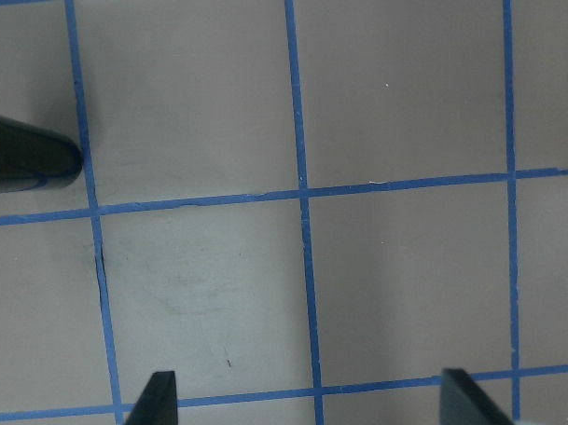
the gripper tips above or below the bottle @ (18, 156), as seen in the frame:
below
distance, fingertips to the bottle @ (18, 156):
0.334 m
